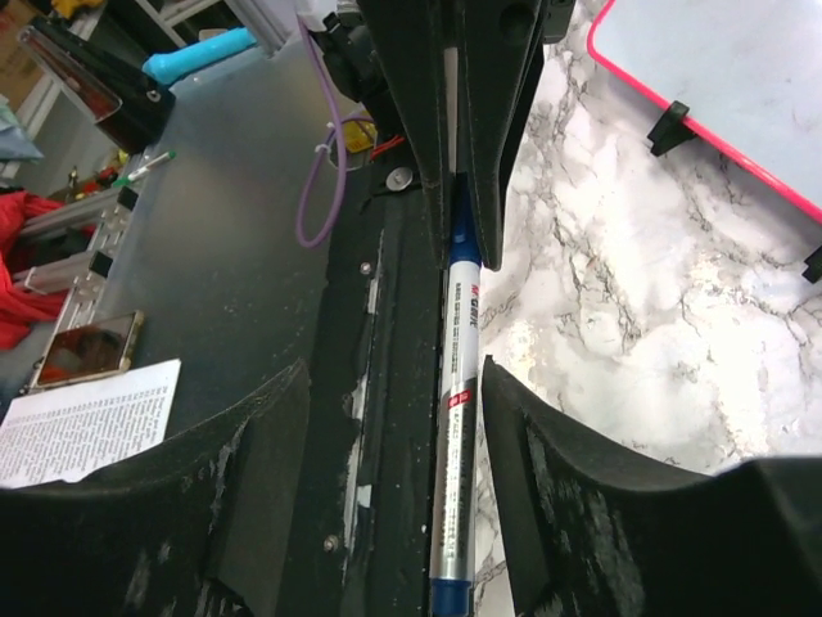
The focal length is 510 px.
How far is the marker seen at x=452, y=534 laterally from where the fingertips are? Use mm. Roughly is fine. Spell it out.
Right fifteen millimetres.

